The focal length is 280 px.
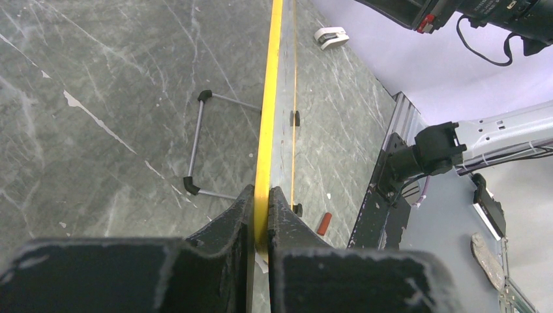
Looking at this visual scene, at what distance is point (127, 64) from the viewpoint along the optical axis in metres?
0.358

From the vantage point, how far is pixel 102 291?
1.22 inches

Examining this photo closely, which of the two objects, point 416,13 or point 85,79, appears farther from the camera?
point 85,79

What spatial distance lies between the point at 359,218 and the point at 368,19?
0.519 m

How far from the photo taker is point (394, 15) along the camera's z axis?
29.7 centimetres

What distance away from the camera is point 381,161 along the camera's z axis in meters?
0.614

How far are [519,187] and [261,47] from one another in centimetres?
127.7

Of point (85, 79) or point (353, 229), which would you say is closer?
point (85, 79)

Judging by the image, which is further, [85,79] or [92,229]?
[85,79]

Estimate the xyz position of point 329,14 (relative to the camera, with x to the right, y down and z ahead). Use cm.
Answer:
(14.6, -38.9, 75.4)

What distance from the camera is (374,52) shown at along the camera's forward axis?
767 mm

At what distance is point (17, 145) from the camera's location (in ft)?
0.873

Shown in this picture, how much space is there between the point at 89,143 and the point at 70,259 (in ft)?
1.058

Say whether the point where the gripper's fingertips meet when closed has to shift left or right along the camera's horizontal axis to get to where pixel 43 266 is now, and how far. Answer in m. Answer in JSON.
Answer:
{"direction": "left", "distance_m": 0.021}

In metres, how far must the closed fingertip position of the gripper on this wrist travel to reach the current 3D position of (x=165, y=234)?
0.212

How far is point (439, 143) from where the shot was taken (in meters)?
0.520

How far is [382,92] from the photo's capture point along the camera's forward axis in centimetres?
74.5

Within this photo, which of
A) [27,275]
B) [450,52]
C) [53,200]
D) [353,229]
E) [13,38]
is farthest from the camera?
[450,52]

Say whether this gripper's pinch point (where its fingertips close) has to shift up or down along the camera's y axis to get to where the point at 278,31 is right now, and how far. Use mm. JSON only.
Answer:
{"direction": "up", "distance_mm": 93}

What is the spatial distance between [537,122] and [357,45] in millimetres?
456

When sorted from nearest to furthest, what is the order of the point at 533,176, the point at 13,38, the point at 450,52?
the point at 13,38
the point at 450,52
the point at 533,176

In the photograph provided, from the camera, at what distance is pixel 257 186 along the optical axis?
124 millimetres

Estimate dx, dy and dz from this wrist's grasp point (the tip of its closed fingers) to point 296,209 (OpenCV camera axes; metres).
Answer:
(0.037, 0.059, 0.273)

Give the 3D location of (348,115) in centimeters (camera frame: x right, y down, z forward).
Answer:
(15.9, -9.4, 61.2)

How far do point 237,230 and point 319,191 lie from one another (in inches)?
16.00

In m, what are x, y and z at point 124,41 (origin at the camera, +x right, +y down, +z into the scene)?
(-0.199, -0.154, 0.366)

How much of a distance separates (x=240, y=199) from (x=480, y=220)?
946 millimetres
